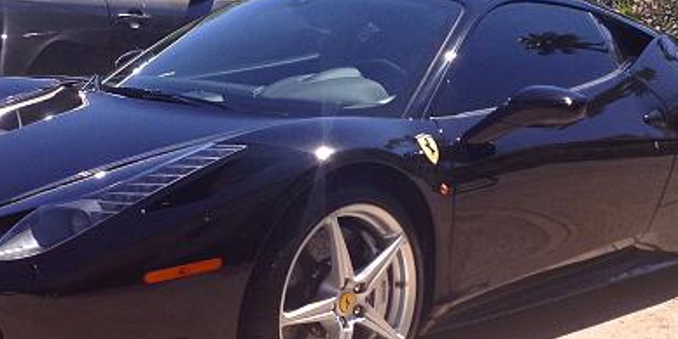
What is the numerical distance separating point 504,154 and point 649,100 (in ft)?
3.16

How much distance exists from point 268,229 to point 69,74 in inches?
130

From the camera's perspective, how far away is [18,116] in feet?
12.4

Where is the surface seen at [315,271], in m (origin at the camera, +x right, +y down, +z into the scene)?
(-0.06, 0.27, 3.35)

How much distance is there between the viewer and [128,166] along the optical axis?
319 cm

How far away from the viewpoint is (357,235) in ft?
11.4

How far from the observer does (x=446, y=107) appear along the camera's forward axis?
3.84 meters

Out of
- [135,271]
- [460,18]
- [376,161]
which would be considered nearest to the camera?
[135,271]

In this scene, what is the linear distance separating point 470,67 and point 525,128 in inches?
10.2

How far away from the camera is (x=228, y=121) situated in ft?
11.6

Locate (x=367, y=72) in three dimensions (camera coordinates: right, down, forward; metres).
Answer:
(0.09, -0.30, 3.94)

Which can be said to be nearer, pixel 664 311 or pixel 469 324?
pixel 469 324

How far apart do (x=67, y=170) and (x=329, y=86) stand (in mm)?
974

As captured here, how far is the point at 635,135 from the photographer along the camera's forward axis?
4393 millimetres

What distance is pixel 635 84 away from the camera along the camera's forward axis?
180 inches

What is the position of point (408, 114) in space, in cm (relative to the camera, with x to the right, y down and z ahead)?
(20, -16, 372)

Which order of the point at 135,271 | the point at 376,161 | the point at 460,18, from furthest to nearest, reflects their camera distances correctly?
1. the point at 460,18
2. the point at 376,161
3. the point at 135,271

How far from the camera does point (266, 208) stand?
3.15 m

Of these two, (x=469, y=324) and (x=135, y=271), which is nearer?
(x=135, y=271)

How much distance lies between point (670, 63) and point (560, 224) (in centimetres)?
108

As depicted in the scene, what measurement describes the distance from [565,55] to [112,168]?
189cm

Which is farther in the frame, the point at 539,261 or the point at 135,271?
the point at 539,261

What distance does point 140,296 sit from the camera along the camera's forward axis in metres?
2.92
